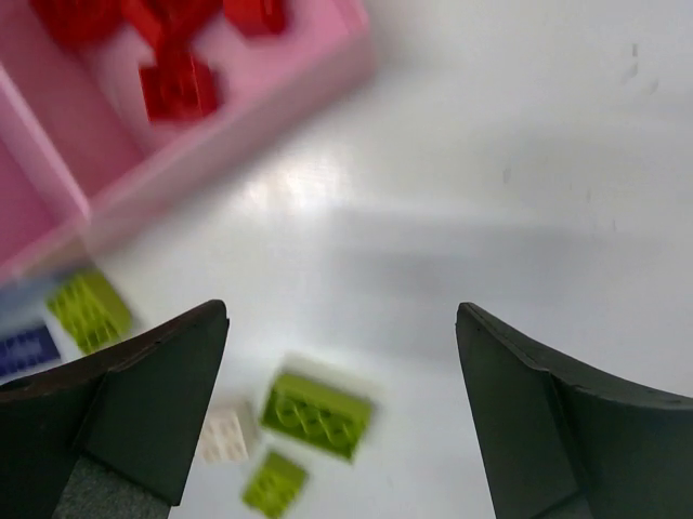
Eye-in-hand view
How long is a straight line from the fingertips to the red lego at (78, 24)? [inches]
8.7 in.
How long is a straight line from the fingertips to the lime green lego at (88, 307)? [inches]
7.6 in.
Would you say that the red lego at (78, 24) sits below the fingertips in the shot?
No.
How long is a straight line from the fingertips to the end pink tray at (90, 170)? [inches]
5.7 in.
